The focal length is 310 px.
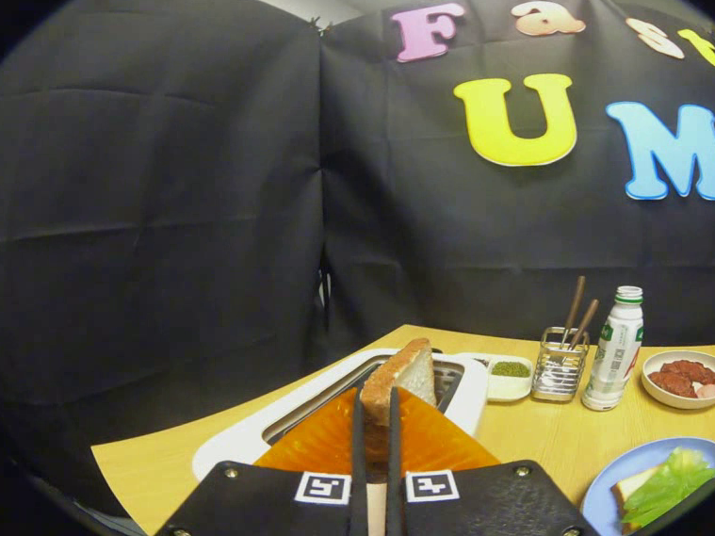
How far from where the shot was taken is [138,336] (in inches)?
23.50

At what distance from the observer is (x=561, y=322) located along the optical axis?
63.6 cm

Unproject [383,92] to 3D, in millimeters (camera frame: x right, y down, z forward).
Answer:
(80, -679, 884)

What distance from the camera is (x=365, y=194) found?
949 millimetres

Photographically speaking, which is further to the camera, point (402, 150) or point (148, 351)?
point (402, 150)

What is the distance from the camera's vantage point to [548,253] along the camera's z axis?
654 mm

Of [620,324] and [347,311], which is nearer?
[620,324]

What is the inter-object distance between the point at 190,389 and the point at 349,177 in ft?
2.89

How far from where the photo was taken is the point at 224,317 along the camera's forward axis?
0.78m

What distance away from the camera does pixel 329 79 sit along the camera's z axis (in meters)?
0.99

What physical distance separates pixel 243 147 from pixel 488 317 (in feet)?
2.88

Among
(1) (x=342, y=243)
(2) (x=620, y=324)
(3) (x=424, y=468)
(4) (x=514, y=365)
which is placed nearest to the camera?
(3) (x=424, y=468)

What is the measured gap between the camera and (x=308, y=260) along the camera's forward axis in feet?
3.27

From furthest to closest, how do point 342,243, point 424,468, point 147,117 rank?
point 342,243 > point 147,117 > point 424,468

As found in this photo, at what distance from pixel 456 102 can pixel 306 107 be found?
0.52 meters

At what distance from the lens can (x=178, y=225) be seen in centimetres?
67.6

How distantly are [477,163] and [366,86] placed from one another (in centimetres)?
53.4

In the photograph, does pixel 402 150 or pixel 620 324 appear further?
pixel 402 150

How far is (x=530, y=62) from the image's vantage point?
23.79 inches

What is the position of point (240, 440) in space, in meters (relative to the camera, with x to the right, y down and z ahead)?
(-0.066, 0.109, 0.137)

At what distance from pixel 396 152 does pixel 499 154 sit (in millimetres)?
314

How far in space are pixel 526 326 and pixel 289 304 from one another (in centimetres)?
69.0

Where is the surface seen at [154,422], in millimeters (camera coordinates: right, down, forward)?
(-554, 468, 588)
